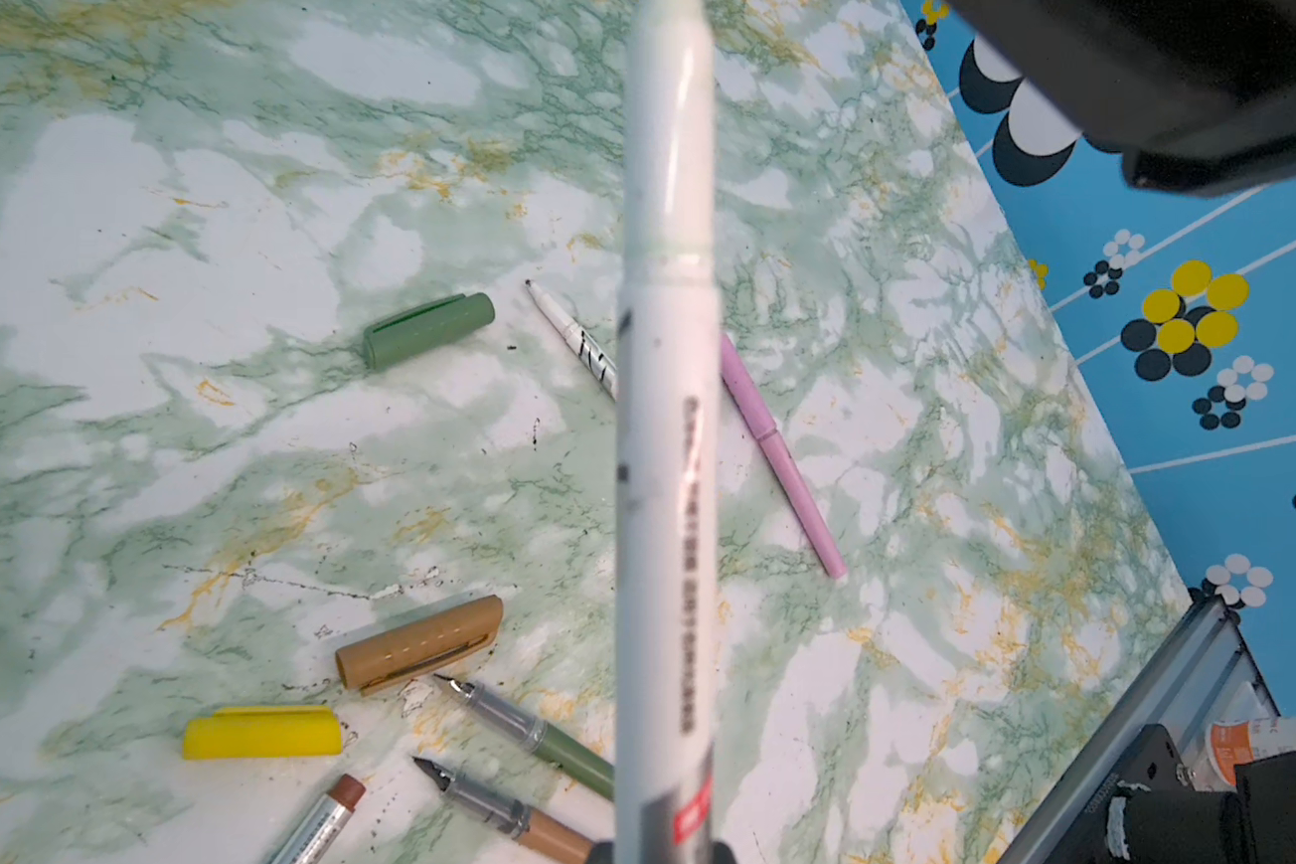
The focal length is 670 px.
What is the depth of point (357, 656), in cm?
22.0
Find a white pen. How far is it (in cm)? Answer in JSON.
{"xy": [566, 323], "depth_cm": 31.3}
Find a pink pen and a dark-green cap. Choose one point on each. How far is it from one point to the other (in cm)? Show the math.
Pink pen: at (737, 381), depth: about 35.6 cm
Dark-green cap: at (412, 331), depth: about 26.5 cm
Difference across the image: about 14.0 cm
Depth difference = 35.6 - 26.5 = 9.1 cm
Total distance = sqrt(difference across the image^2 + depth difference^2) = sqrt(14.0^2 + 9.1^2) = 16.7 cm
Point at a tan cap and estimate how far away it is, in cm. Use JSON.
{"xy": [419, 646], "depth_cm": 23.0}
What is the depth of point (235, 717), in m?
0.200
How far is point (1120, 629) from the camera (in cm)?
50.6
